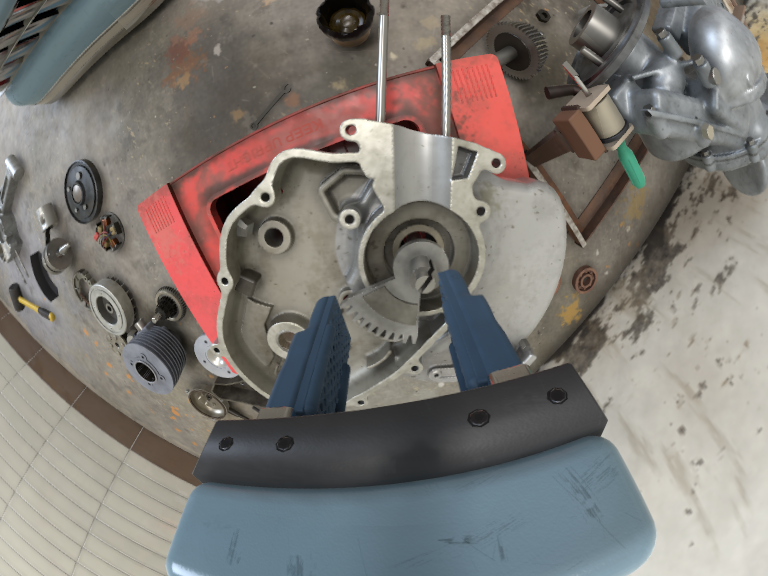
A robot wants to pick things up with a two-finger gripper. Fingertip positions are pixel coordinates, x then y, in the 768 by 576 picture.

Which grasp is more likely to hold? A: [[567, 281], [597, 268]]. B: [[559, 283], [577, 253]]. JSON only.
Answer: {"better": "A", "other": "misses"}

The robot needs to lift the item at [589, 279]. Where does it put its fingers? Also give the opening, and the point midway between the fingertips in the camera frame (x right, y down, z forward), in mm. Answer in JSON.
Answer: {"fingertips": [[572, 293], [594, 262]], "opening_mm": 82, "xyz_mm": [418, -20, 539]}

